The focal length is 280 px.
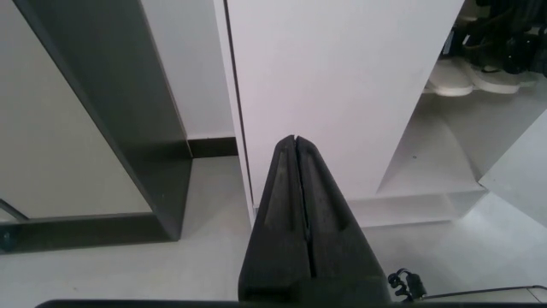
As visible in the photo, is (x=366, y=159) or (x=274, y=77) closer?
(x=274, y=77)

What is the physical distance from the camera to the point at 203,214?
0.534 meters

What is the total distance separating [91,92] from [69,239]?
35.1 cm

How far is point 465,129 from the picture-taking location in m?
0.460

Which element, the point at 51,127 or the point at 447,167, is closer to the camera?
the point at 51,127

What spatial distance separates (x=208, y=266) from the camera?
47.3 cm

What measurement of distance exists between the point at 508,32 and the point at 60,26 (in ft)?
1.437

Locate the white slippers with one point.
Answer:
[466,79]

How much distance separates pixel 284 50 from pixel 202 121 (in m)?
0.363

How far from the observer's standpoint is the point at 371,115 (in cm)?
29.6

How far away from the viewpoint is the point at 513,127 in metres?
0.371

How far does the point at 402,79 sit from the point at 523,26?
0.498 feet

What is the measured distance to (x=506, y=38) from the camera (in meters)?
0.303

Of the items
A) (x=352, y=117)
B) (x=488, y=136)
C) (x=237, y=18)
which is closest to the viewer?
(x=237, y=18)

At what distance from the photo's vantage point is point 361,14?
21.4 centimetres

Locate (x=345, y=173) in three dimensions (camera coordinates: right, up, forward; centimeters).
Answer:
(9.7, -1.9, 37.2)

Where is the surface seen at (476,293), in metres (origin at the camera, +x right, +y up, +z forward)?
(0.326, -0.216, 0.443)

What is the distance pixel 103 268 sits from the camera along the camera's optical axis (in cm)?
47.0
